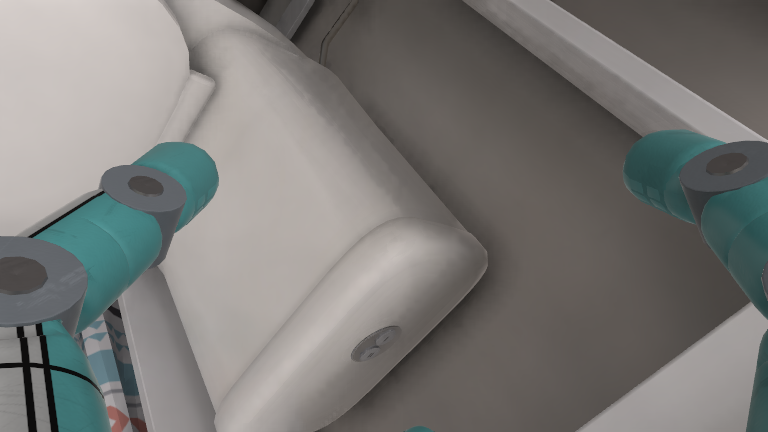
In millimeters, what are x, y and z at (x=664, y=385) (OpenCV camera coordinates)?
(149, 90, 252)

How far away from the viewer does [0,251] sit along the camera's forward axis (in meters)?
0.068

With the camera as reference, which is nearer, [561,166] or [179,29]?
[179,29]

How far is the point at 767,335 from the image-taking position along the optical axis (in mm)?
63

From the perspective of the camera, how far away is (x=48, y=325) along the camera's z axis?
0.064 metres

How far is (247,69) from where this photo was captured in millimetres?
553

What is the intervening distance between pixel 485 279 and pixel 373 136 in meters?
0.221

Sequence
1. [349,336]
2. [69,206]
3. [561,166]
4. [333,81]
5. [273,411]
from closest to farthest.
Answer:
[69,206], [349,336], [273,411], [561,166], [333,81]

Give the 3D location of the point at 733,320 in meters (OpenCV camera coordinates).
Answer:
(0.175, 0.052, 0.238)

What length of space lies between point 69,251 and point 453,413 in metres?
0.567

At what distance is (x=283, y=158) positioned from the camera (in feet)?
1.657

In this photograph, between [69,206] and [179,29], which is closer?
[69,206]

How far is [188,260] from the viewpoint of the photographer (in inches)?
23.15

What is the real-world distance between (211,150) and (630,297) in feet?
1.608

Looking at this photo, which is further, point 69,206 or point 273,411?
point 273,411

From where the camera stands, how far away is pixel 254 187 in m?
0.525

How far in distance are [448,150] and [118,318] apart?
0.629 meters

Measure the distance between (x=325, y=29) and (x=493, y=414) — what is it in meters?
0.680

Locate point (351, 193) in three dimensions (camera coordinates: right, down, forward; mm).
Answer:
(-31, -21, 455)

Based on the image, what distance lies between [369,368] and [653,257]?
0.325 metres

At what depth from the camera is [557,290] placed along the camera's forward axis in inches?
20.42

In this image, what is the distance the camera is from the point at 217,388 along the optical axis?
52.8cm

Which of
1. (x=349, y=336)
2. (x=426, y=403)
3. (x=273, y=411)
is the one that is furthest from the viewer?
(x=426, y=403)
